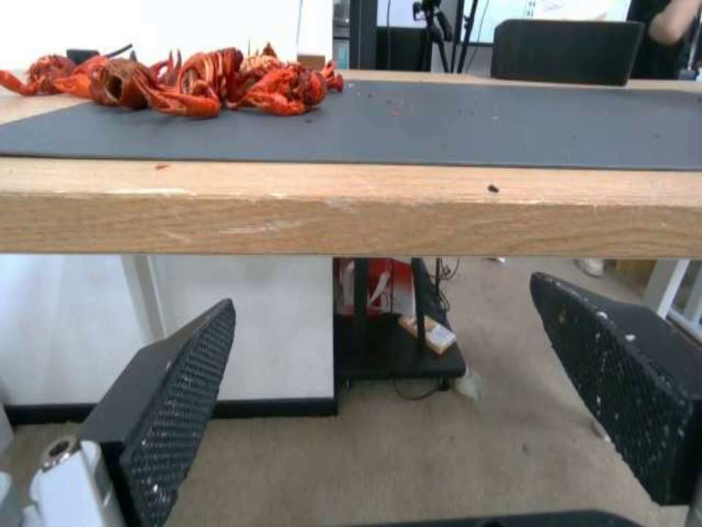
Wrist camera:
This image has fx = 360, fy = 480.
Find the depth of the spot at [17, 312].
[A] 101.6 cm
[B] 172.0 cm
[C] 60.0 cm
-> A
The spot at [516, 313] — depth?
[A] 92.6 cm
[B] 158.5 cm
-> B
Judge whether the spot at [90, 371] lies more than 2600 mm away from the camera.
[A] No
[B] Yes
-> A
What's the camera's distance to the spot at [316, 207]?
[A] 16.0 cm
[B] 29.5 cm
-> A
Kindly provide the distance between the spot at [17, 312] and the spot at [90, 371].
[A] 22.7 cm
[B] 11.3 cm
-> A
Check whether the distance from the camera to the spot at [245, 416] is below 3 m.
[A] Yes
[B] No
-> A
